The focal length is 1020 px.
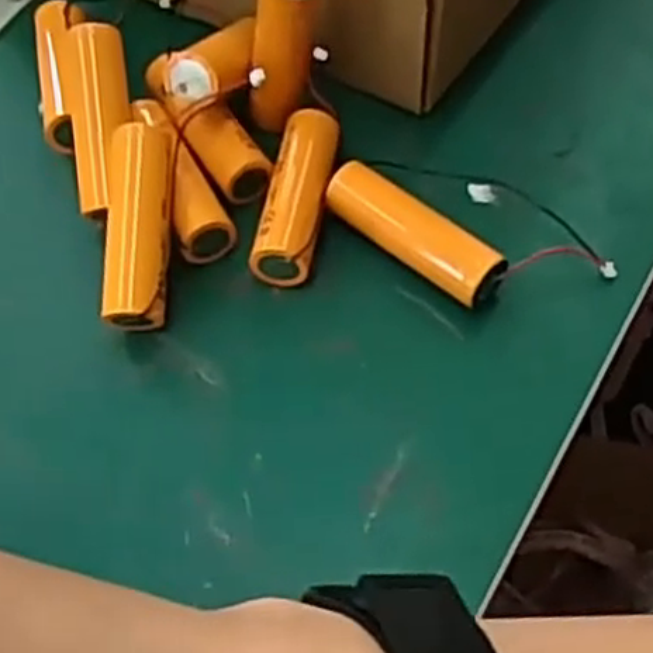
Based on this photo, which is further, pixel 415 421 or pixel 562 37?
pixel 562 37

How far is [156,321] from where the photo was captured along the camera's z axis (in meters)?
0.36

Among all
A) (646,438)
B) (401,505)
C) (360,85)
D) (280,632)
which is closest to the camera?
(280,632)

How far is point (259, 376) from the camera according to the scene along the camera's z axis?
0.36 m

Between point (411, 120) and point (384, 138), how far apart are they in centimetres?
1.8

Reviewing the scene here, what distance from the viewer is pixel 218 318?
14.83 inches

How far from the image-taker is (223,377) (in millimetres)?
363

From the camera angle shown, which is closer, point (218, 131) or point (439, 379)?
point (439, 379)

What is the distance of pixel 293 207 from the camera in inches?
14.94

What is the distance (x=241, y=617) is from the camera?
0.19 m

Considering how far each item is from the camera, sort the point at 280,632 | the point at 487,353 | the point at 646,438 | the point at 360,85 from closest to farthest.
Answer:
1. the point at 280,632
2. the point at 487,353
3. the point at 360,85
4. the point at 646,438

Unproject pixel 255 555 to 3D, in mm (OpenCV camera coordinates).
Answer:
(-23, 73, 324)

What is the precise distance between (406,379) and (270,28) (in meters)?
0.14

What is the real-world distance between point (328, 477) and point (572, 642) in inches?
5.54

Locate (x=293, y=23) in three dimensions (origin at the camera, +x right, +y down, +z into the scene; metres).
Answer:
(-0.012, -0.110, 0.379)

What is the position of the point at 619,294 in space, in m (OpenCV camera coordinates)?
(0.109, -0.012, 0.378)

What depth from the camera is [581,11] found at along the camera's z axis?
0.48 m

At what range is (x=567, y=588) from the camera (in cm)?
87.9

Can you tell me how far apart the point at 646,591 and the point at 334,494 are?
58.9cm

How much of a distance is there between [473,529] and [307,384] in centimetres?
7.8

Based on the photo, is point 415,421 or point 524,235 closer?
point 415,421

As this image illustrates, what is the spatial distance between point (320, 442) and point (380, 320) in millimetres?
56

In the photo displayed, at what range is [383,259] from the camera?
38.8 centimetres
